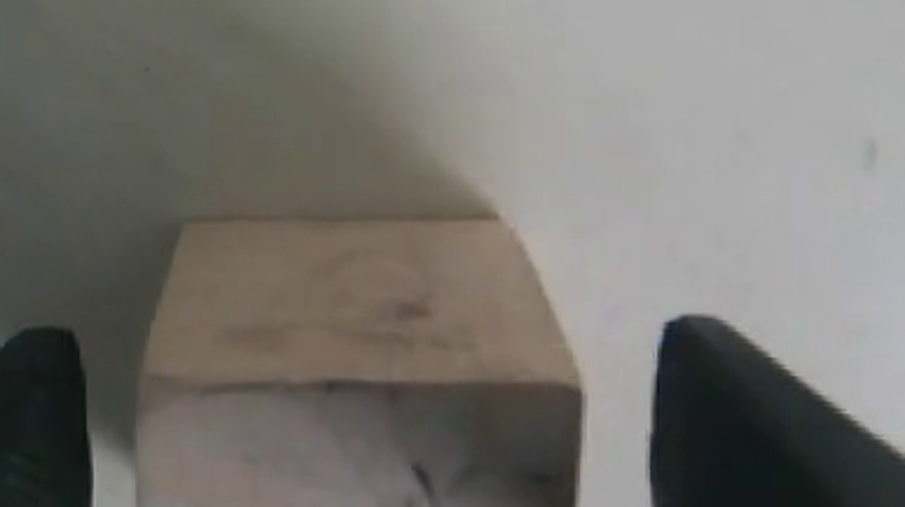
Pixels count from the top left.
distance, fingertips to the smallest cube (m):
0.018
